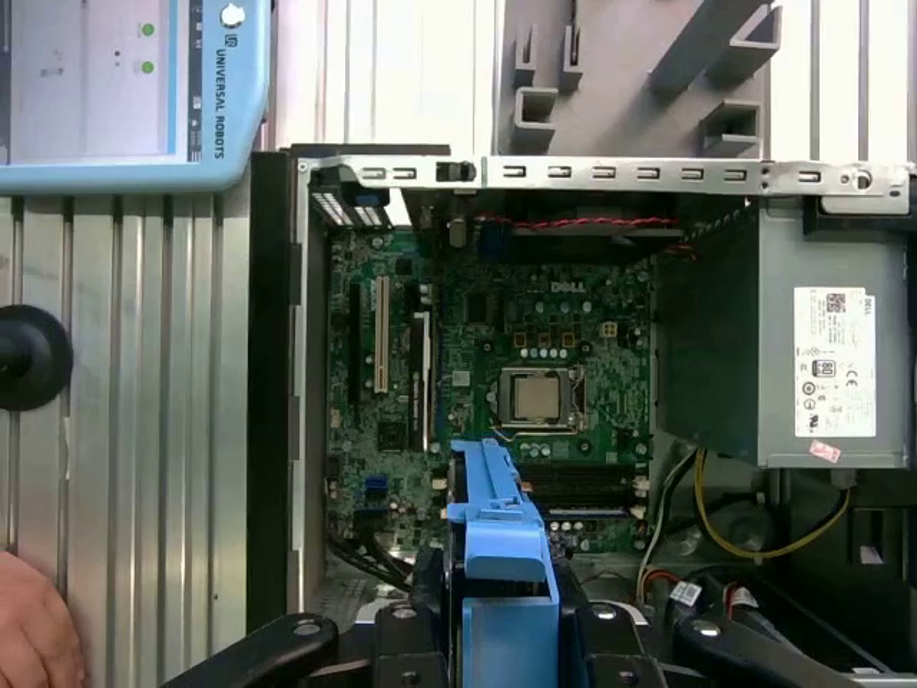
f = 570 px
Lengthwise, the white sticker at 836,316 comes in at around 7.6 cm.
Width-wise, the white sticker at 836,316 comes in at 4.2 cm.
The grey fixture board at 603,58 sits 44.1 cm from the camera.
